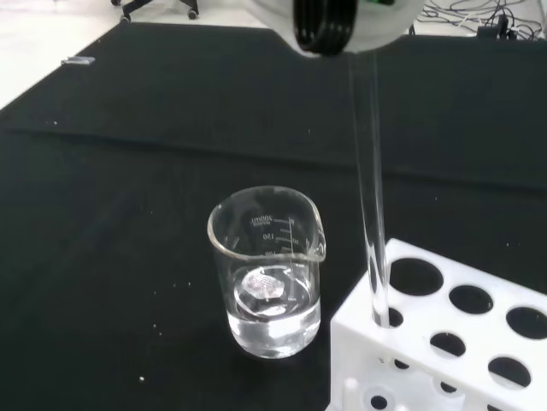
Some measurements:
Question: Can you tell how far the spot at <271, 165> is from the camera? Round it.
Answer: 0.52 m

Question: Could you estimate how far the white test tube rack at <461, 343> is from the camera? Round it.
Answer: 0.25 m

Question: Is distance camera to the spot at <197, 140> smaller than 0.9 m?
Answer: yep

